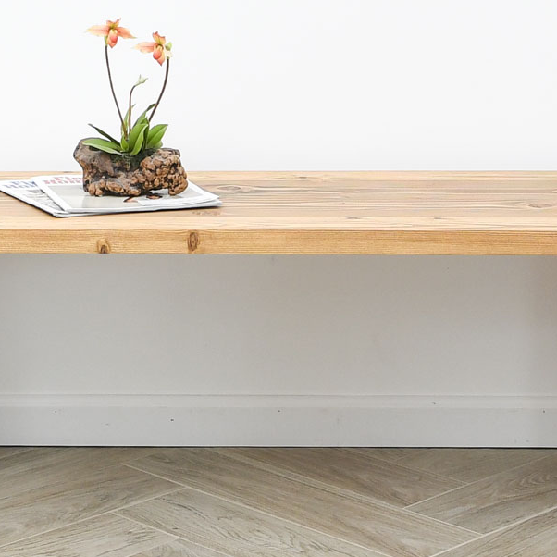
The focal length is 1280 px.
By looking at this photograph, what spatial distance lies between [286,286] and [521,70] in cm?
65

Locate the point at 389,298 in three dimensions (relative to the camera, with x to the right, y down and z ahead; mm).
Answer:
(232, 42, 2673)

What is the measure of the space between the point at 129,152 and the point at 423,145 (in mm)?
673

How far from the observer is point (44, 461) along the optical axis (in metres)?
2.64

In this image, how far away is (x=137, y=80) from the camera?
2.59m

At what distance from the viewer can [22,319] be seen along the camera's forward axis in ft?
8.85

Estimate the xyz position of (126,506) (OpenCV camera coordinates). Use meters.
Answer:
(-0.29, 0.43, 2.41)

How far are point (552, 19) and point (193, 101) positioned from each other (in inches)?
29.1

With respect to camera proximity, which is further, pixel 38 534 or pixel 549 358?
pixel 549 358

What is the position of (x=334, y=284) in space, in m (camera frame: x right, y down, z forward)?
(0.12, 0.01, 2.67)

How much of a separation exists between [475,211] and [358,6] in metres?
0.58

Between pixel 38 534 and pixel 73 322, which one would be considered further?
pixel 73 322

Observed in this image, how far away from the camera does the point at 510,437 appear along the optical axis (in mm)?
2712

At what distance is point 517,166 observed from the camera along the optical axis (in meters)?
2.61

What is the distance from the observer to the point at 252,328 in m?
2.69

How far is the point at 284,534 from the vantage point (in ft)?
7.49

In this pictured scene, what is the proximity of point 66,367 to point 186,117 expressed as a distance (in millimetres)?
592

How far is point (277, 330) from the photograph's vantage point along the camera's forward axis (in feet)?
8.83

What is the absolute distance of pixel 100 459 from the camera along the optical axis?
264 cm

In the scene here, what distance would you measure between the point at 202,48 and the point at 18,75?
377mm
